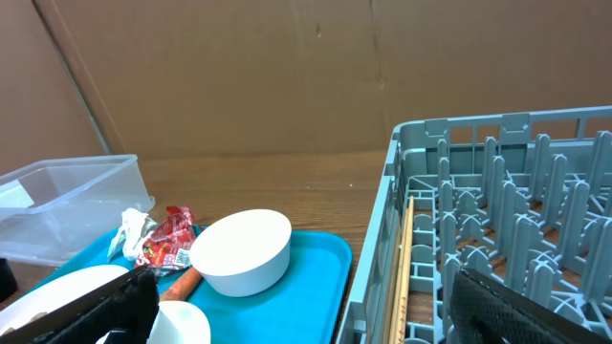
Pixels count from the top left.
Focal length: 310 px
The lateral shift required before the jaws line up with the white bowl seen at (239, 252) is 8.2 cm left.
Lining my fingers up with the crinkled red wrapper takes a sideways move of 18.6 cm left.
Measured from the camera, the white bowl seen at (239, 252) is 39.2 cm away.
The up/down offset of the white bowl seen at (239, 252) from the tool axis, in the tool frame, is 18.6 cm down.
